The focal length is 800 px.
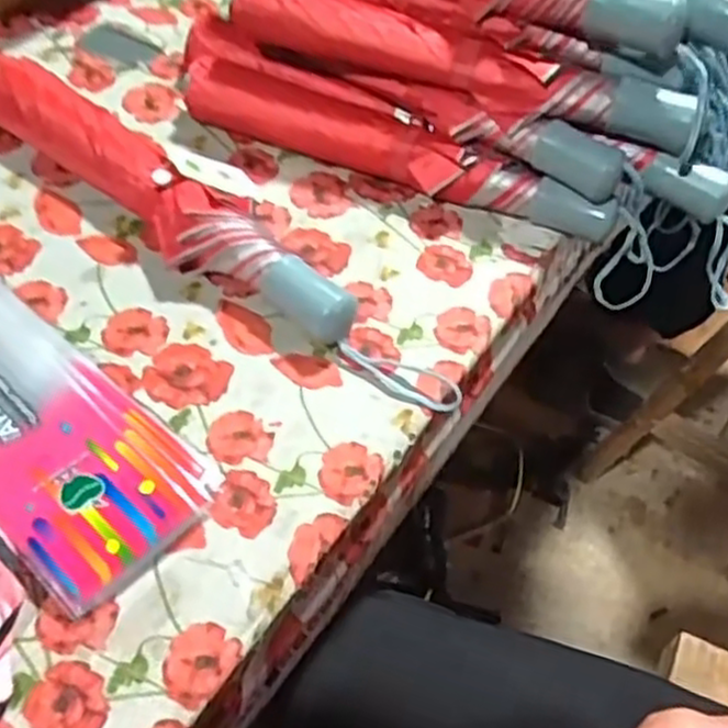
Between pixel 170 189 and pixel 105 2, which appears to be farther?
pixel 105 2

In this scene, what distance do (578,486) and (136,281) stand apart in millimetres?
935

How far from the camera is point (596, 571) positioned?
1225 millimetres

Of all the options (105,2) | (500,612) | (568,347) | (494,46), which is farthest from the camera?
(568,347)

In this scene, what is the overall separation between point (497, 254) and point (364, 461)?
0.652 ft

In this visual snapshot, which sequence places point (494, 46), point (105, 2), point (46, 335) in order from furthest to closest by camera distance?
point (105, 2), point (494, 46), point (46, 335)

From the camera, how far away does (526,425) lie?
1.363 m

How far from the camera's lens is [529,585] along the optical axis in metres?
1.210

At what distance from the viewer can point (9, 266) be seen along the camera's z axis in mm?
550

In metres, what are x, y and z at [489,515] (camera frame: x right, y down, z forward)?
(0.200, 0.242, 1.267)

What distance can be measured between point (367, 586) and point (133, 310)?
24.4 cm

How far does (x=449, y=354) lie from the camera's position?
20.63 inches

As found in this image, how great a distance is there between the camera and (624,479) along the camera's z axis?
1297 millimetres

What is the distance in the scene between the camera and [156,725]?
379 mm

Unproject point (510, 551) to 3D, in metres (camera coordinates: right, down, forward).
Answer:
(0.229, 0.294, 1.240)

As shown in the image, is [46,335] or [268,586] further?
[46,335]

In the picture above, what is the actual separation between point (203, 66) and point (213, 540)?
0.368 m

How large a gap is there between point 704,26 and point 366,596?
436 mm

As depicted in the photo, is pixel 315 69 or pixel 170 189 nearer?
pixel 170 189

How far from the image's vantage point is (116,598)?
41.7 cm

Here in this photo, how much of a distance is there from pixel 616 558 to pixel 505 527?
17.7cm

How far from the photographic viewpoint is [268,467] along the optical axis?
468mm

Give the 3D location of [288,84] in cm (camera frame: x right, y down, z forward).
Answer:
(-5.8, -21.6, 62.8)
